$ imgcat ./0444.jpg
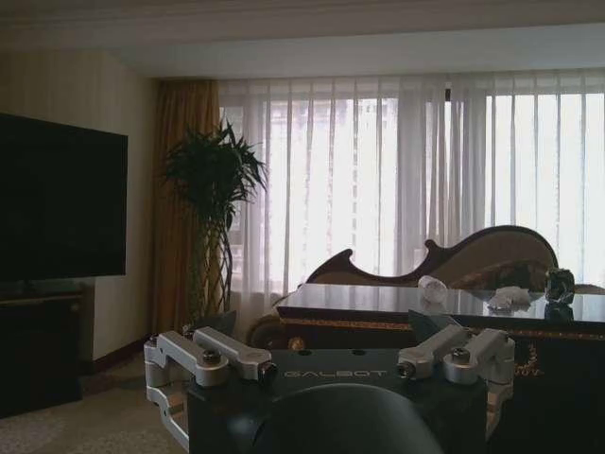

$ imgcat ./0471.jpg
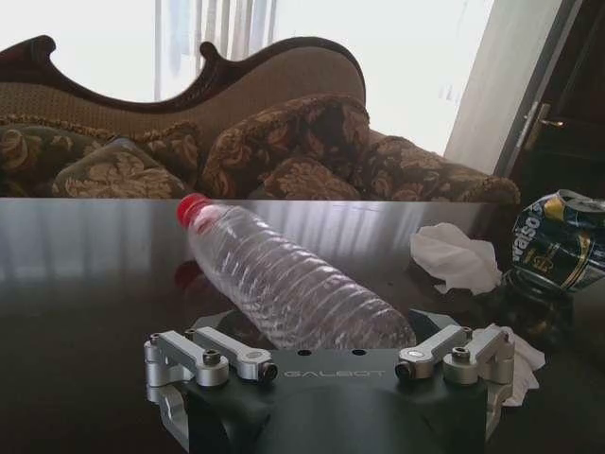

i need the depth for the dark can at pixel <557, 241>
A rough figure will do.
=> The camera is 0.4 meters from the dark can at pixel <557, 241>.
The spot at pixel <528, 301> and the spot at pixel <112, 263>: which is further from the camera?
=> The spot at pixel <528, 301>, by depth.
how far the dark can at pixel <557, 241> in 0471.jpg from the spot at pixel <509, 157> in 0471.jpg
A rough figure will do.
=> 1.9 meters
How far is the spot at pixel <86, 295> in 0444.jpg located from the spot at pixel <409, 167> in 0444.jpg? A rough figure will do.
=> My estimate is 2.6 meters.
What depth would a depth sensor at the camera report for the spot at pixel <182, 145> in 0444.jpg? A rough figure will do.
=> Somewhere near 2.5 meters.
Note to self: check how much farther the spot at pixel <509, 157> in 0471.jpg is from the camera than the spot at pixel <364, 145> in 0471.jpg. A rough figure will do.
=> That's about 0.4 meters.
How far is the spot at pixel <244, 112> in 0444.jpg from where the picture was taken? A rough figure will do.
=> Somewhere near 3.3 meters.
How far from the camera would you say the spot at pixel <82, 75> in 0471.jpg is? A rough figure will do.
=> The depth is 1.8 meters.
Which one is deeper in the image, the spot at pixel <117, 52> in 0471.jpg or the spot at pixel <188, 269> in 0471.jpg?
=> Probably the spot at pixel <117, 52> in 0471.jpg.
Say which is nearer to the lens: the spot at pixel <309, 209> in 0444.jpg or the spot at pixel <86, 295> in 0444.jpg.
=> The spot at pixel <86, 295> in 0444.jpg, it seems.
